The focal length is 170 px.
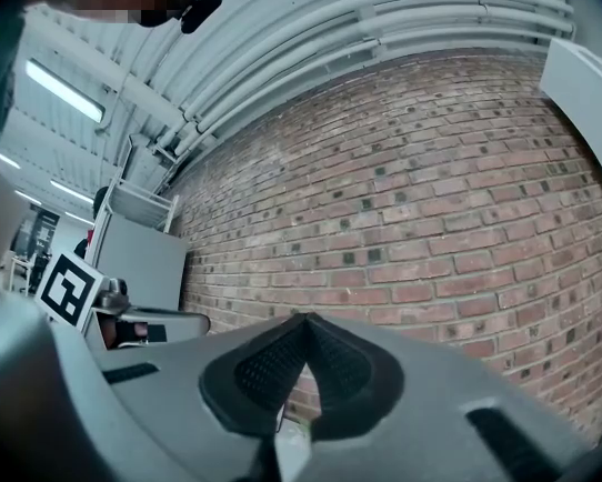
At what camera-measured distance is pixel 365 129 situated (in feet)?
1.994

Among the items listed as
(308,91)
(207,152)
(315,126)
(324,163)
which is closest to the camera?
(324,163)

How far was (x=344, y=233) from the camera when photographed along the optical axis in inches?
21.48

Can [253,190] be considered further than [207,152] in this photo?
No

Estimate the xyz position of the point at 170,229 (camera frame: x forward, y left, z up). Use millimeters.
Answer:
(1475, 1335, 103)

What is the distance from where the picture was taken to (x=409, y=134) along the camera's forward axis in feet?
1.644

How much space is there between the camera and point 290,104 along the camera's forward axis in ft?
3.240

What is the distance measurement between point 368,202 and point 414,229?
17.3 cm

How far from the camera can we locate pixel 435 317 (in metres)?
0.347

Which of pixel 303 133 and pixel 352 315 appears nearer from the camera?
pixel 352 315

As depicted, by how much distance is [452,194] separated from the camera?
0.388 metres

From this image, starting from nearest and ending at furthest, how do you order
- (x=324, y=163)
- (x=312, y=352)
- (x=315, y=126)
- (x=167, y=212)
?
1. (x=312, y=352)
2. (x=324, y=163)
3. (x=315, y=126)
4. (x=167, y=212)

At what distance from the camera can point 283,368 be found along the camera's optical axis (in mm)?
82

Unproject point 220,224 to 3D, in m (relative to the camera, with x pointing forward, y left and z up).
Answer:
(0.951, 0.484, 0.093)

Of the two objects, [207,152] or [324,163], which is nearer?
[324,163]

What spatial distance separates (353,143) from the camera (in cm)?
62.0

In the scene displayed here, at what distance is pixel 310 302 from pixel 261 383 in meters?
0.496

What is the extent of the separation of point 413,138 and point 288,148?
24.12 inches

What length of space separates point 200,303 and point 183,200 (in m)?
1.156

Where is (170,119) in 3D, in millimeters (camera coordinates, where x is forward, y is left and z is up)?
(1263, 1404, 1263)

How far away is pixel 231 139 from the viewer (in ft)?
4.287

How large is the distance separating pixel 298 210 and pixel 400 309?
50.0 cm

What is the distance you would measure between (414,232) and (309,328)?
47.0 cm
